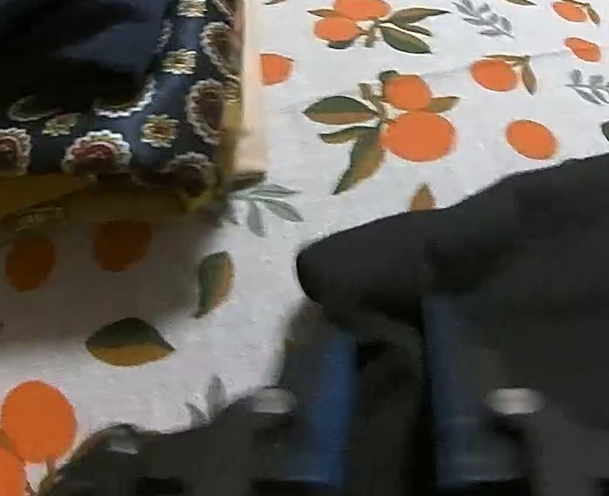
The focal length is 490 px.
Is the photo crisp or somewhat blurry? Somewhat blurry
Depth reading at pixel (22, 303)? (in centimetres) 13.0
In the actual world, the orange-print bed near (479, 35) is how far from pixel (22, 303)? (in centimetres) 21.1
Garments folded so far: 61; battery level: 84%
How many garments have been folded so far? 61 garments
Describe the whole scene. A white cloth printed with orange fruit and green leaves covers the surface. A dark patterned fabric with ornate medallions lies at the upper left, and a plain black fabric lies on the right. Dark gripper parts with blue strips reach in from the bottom edge.
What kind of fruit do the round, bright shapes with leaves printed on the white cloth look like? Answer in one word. Oranges
